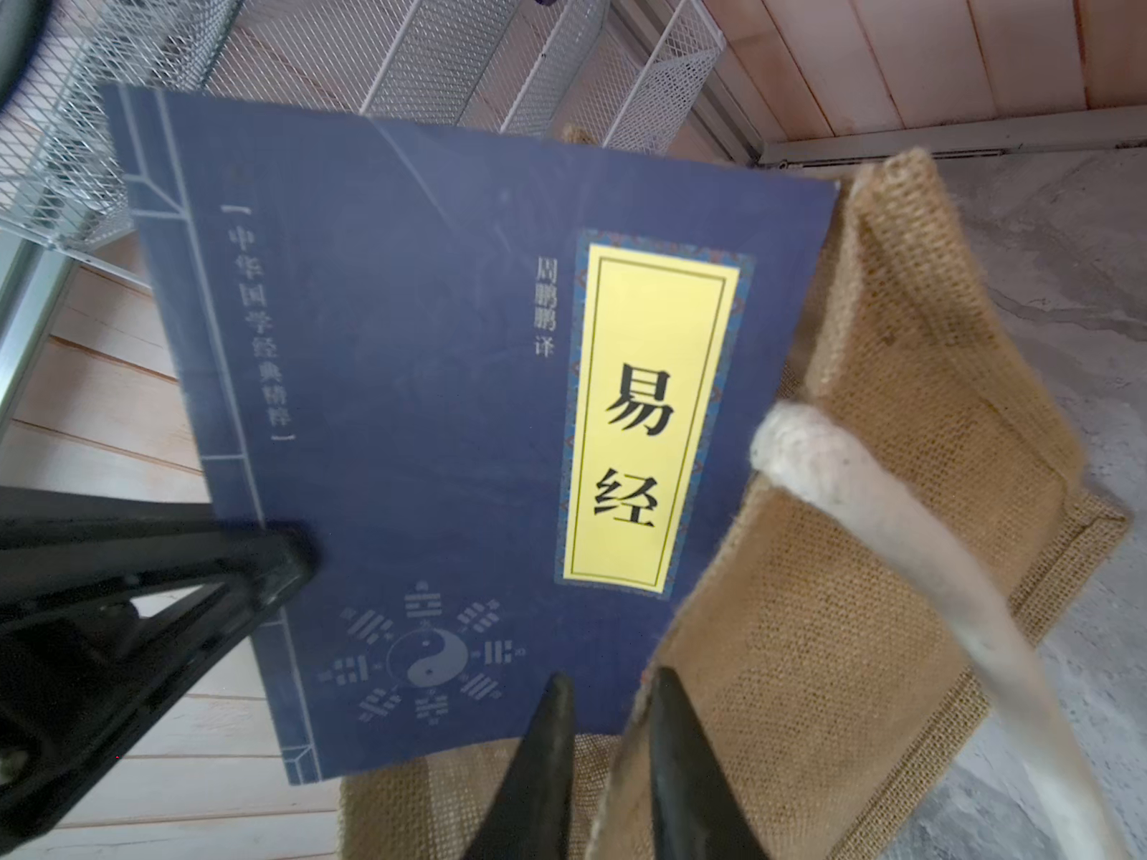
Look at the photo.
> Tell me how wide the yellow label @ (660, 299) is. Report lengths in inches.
around 1.1 inches
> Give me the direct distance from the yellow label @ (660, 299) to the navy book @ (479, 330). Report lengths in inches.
around 1.4 inches
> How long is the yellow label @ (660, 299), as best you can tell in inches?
around 3.0 inches
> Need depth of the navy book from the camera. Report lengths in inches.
around 3.8 inches
